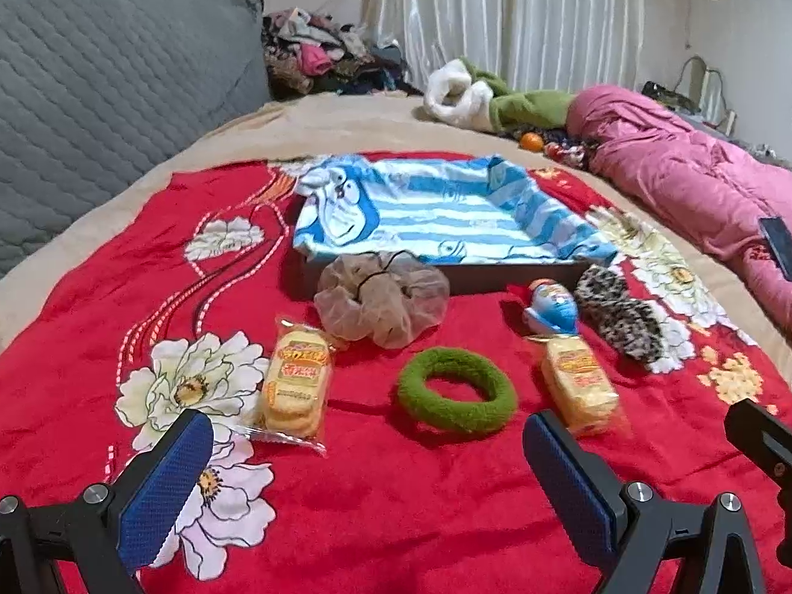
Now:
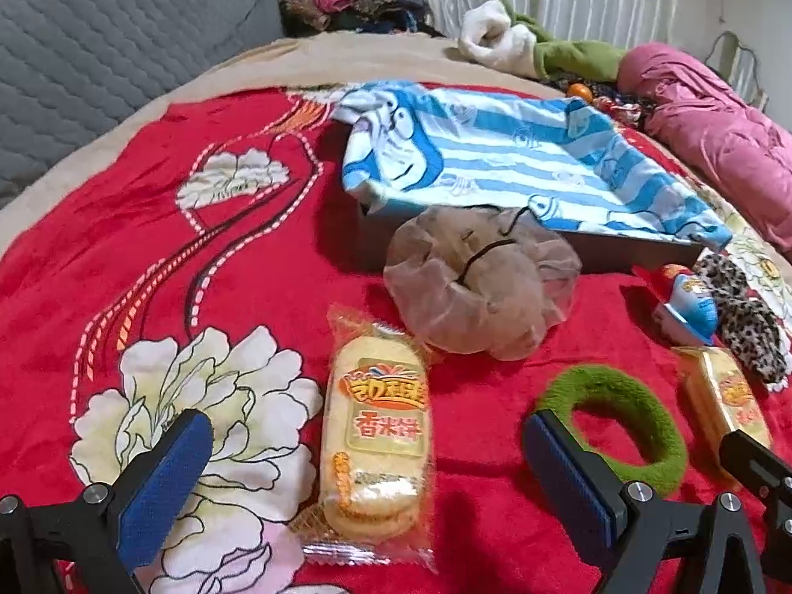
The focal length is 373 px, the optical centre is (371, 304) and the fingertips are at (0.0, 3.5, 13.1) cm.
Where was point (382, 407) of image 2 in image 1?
[298, 363]
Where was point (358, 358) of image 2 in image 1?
[289, 341]
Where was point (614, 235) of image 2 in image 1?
[495, 263]
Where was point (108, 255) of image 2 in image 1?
[139, 290]
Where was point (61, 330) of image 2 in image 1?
[107, 335]
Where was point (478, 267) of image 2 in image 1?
[364, 289]
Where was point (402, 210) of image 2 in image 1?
[326, 258]
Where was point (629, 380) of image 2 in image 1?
[475, 356]
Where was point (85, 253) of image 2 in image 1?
[121, 287]
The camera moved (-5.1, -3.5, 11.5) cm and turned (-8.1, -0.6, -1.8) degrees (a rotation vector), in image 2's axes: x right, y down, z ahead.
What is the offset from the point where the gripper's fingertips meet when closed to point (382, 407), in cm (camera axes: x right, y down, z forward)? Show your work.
In image 1: (298, 363)
Lens distortion: small
With the camera's turn undone = (298, 363) rotated by (8.1, 0.6, 1.8) degrees = (302, 308)
Disparity in y = 308 - 407 = -99 px
Pixels from centre = 308 - 304 = 4 px
Depth = (focal length × move down - pixels from centre × move ahead) / disparity = (373 × (-3.5) - 4 × 11.5) / (-99) = (-1305.5 - 46) / (-99) = -1351.5 / (-99) = 13.7 cm
Right of the camera = (x - centre x) × depth / focal length = (382 - 371) × 13.7 / 373 = 0.4 cm
Down from the camera = (y - centre y) × depth / focal length = (407 - 304) × 13.7 / 373 = 3.8 cm
From the fingertips = (right, down, depth) - fingertips = (0.4, 3.8, 13.7) - (0.0, 3.5, 13.1) = (0.4, 0.3, 0.6) cm
Between the fingers? maybe
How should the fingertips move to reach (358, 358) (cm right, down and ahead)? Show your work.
In image 1: (289, 341)
Lens distortion: small
With the camera's turn undone = (289, 341) rotated by (8.1, 0.6, 1.8) degrees = (293, 286)
Disparity in y = 286 - 358 = -72 px
Pixels from centre = 286 - 304 = -18 px
Depth = (focal length × move down - pixels from centre × move ahead) / disparity = (373 × (-3.5) - (-18) × 11.5) / (-72) = (-1305.5 - (-207)) / (-72) = -1098.5 / (-72) = 15.3 cm
Right of the camera = (x - centre x) × depth / focal length = (358 - 371) × 15.3 / 373 = -0.5 cm
Down from the camera = (y - centre y) × depth / focal length = (358 - 304) × 15.3 / 373 = 2.2 cm
From the fingertips = (right, down, depth) - fingertips = (-0.5, 2.2, 15.3) - (0.0, 3.5, 13.1) = (-0.5, -1.3, 2.2) cm
Between the fingers? no
